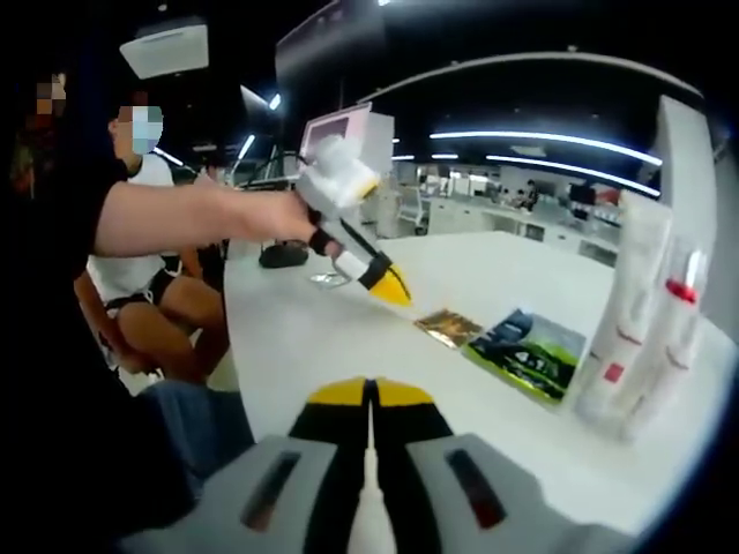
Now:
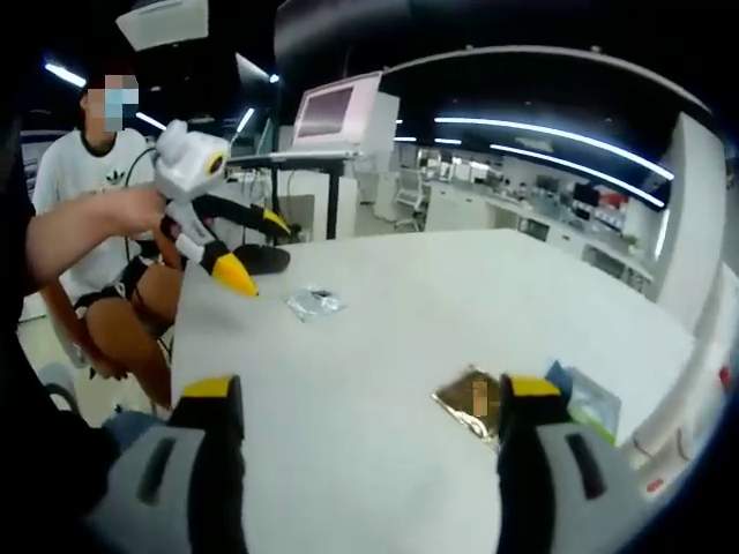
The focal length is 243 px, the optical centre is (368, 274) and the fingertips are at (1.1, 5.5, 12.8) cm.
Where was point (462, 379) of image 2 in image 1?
[439, 315]
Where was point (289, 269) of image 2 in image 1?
[307, 263]
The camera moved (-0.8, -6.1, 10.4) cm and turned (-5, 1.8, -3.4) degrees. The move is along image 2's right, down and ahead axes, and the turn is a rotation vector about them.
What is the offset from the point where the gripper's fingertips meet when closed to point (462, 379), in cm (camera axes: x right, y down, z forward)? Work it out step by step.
Match in image 1: (439, 315)
Lens distortion: too large to triangulate
Estimated depth: about 19.1 cm
Right of the camera: about 8.4 cm
Down from the camera: about 9.4 cm
Offset = (right, down, depth) - fingertips = (8.4, 9.4, 19.1) - (1.1, 5.5, 12.8) = (7.3, 3.9, 6.3) cm
If I closed now, would that point be between the fingertips? no
